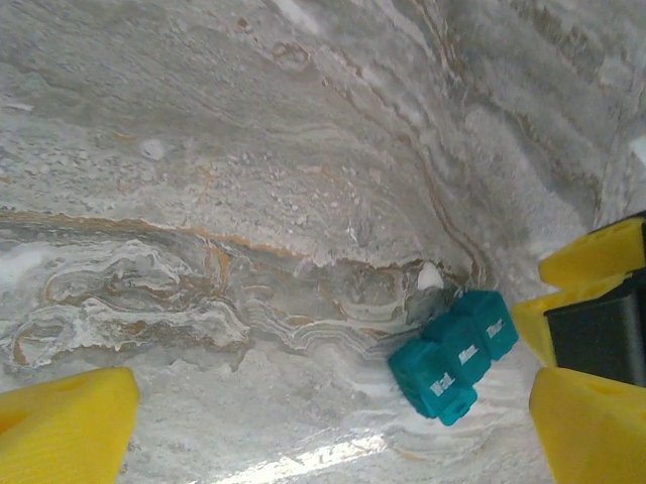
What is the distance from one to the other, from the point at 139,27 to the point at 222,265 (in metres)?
0.12

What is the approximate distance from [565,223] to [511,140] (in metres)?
0.09

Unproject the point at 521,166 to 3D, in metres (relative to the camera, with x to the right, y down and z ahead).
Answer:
(0.149, -0.059, 0.304)

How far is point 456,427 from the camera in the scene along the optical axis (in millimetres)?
265

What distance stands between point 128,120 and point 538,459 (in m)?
0.36

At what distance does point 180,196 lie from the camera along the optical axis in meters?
0.19

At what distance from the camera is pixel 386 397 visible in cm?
24.1

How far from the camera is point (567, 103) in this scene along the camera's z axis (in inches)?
13.12

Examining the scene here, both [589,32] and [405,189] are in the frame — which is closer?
[405,189]

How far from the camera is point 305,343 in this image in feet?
0.72

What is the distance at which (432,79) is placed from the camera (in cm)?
26.8

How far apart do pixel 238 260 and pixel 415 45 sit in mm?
185

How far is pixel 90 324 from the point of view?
0.574ft

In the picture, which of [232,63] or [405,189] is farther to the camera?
[405,189]

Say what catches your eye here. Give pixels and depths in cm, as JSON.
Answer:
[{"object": "teal pill box", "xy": [451, 365], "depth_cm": 22.9}]

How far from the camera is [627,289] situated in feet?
0.54

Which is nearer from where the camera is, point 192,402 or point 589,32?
point 192,402

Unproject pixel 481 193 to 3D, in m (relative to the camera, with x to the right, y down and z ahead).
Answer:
(0.111, -0.036, 0.284)
